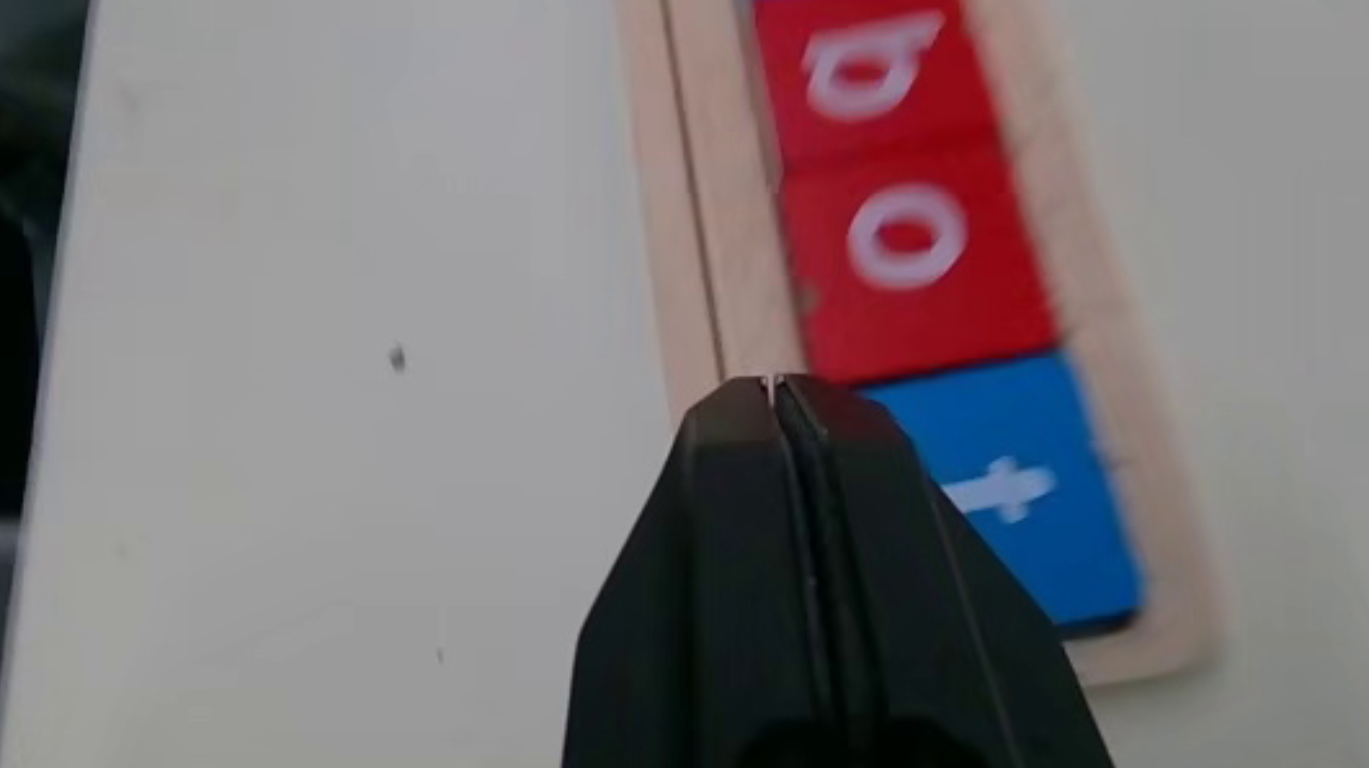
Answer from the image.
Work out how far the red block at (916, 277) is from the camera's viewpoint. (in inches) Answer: 5.4 in
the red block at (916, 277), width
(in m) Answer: 0.032 m
